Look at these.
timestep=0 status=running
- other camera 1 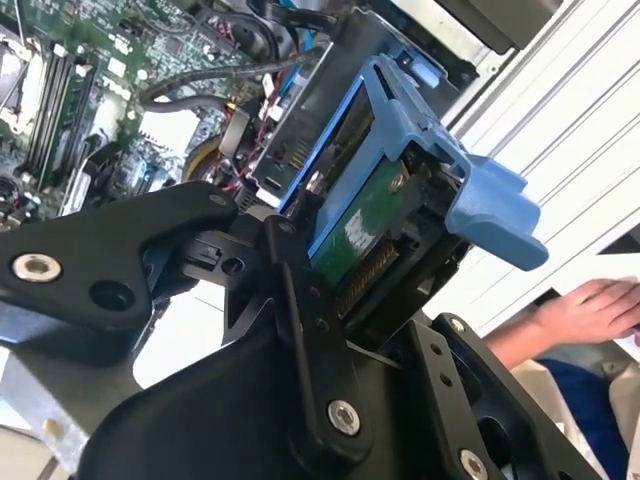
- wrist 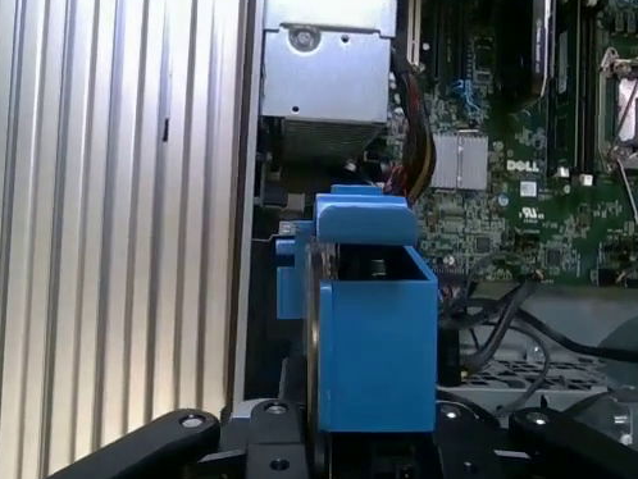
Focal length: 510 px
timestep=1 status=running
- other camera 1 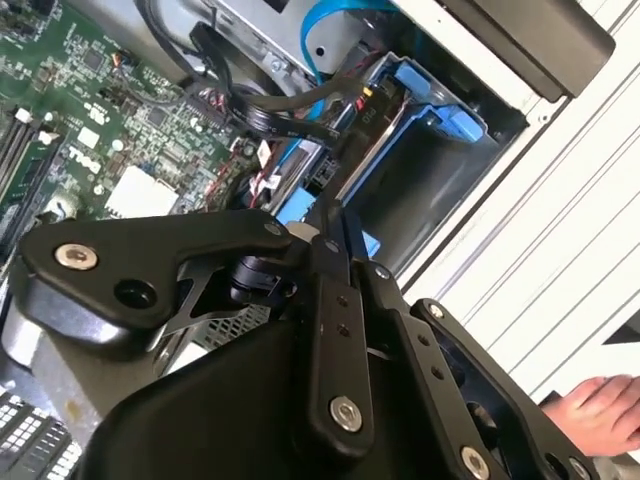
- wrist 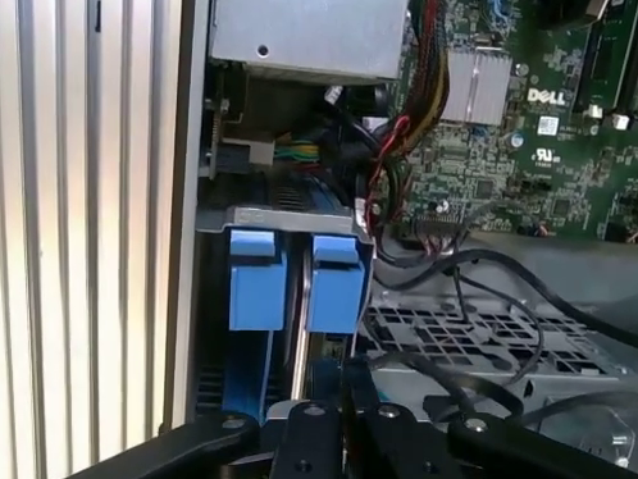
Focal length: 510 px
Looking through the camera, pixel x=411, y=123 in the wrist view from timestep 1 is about 10 in away.
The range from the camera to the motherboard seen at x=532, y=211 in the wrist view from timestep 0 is 16 in.
